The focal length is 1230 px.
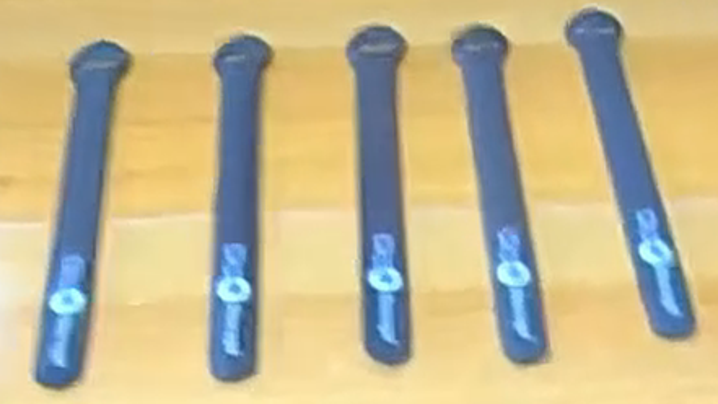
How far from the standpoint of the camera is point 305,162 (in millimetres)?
543

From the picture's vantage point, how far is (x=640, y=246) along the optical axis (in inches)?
19.66

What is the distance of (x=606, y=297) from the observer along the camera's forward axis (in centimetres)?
48.3

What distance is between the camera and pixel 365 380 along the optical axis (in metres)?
0.461

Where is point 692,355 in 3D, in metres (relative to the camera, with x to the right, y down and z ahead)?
(0.129, 0.059, 0.466)

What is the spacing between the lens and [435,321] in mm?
481

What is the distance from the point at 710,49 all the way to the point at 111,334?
369 mm

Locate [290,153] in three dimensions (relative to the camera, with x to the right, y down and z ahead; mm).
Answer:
(-30, -21, 546)

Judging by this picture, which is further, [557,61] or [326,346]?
[557,61]

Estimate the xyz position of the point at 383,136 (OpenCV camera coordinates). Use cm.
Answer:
(1.1, -3.0, 55.2)

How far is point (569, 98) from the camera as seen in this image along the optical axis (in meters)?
0.560

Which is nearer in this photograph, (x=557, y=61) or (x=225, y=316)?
(x=225, y=316)

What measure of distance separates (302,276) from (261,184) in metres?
0.057

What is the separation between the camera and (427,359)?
46.9 centimetres

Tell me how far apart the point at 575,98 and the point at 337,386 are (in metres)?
0.188

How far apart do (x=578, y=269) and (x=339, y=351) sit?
0.103 meters

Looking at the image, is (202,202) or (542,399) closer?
(542,399)

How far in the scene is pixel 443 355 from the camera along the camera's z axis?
468mm

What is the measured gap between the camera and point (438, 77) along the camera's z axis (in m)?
0.583

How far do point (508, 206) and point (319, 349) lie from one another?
0.107m

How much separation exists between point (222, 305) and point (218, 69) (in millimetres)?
146
